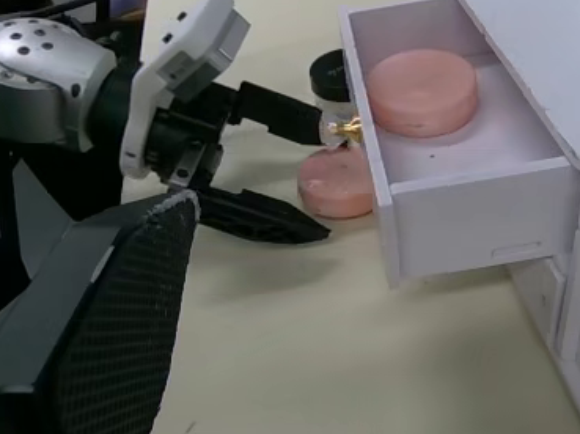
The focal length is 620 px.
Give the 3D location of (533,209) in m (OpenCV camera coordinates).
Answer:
(0.089, -0.002, 0.219)

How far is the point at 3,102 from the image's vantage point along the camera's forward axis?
0.316 m

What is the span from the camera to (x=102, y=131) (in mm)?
331

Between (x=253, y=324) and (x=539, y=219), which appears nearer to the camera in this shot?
(x=539, y=219)

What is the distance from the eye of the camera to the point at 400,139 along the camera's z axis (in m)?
0.291

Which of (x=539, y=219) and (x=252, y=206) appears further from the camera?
(x=252, y=206)

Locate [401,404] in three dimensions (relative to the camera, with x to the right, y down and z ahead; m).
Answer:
(0.050, 0.083, 0.279)

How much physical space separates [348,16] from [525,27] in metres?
0.092

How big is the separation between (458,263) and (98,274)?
188 millimetres

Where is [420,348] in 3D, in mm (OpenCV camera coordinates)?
(62, 62, 297)

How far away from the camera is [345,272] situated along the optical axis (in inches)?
13.28

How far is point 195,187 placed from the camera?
1.078ft

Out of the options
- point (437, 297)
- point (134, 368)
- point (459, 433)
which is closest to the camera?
point (134, 368)

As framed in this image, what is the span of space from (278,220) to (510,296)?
0.414ft

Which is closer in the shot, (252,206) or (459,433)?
(459,433)

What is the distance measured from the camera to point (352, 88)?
275 millimetres

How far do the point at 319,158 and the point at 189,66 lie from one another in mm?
118

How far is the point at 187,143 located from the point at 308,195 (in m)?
0.081

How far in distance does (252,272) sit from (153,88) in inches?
4.49

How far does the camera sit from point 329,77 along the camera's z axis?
424 millimetres

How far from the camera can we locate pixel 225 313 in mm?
331

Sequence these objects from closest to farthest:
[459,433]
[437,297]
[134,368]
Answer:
[134,368] < [459,433] < [437,297]

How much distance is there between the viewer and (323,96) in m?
0.423
